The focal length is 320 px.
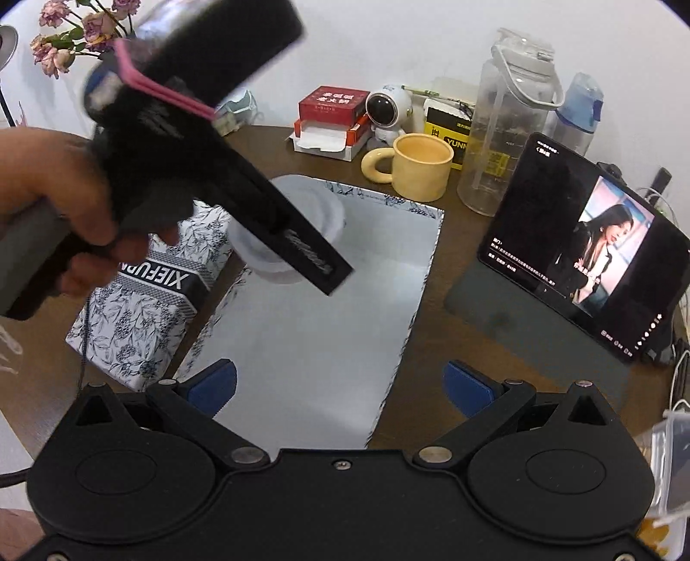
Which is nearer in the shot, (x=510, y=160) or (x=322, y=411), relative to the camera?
(x=322, y=411)

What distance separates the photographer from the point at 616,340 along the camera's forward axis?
30.3 centimetres

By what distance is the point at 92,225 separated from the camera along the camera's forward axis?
0.098 m

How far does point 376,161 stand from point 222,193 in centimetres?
38.7

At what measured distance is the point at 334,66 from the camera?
0.503m

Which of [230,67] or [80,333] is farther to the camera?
[80,333]

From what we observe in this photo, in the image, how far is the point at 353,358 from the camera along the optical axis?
326 millimetres

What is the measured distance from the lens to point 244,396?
0.305 m

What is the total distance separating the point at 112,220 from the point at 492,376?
0.353 m

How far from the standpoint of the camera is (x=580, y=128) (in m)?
0.323

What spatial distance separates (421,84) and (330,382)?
505 millimetres

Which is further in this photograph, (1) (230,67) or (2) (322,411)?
(2) (322,411)

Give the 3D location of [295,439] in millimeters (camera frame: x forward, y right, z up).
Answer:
(279, -45, -150)

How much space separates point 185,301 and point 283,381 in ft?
0.474

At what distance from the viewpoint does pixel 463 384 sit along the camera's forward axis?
0.105 meters

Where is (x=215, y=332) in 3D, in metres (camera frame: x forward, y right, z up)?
(0.348, -0.147, -0.057)

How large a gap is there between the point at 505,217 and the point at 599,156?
304mm

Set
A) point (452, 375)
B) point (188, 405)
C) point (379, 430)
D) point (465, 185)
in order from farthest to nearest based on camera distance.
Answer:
point (465, 185) > point (379, 430) > point (452, 375) > point (188, 405)

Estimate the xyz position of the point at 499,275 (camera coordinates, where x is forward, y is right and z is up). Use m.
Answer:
(0.390, 0.207, 0.010)

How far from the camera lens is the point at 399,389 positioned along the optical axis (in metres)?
0.310

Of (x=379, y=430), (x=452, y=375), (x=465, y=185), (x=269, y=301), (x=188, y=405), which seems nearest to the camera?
(x=188, y=405)

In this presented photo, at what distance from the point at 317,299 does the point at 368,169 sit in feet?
0.724

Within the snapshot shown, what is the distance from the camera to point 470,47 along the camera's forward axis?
0.394m
